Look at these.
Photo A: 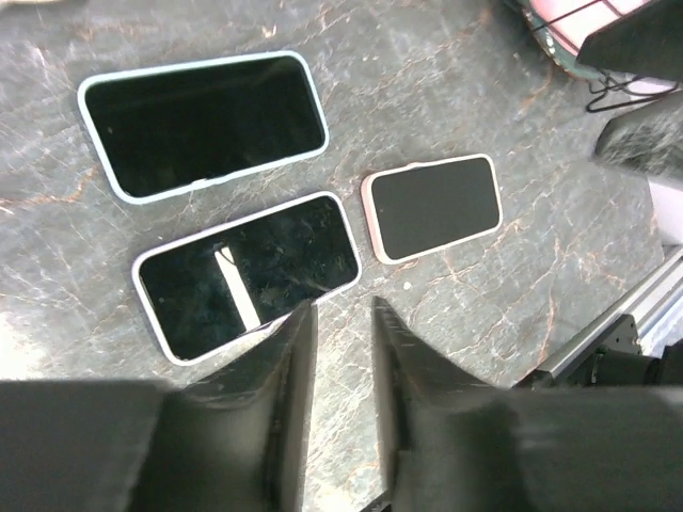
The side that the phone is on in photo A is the left.
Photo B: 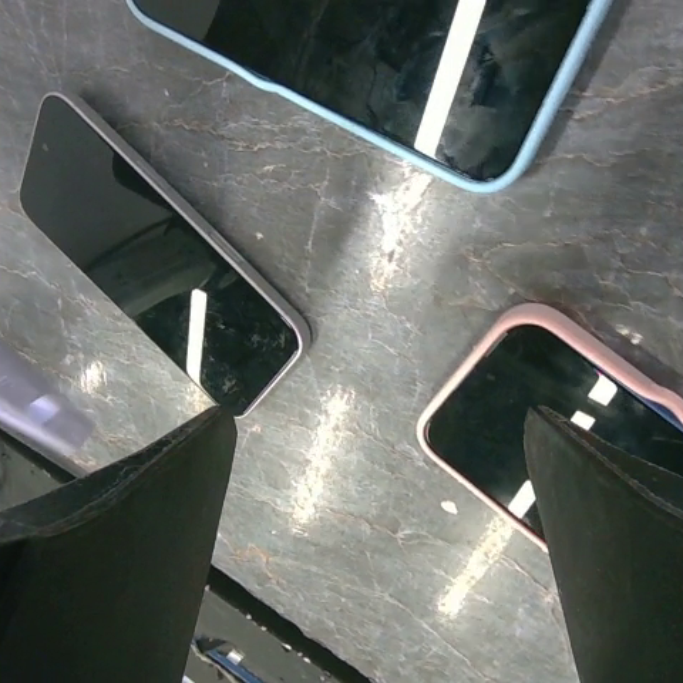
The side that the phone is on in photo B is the left.
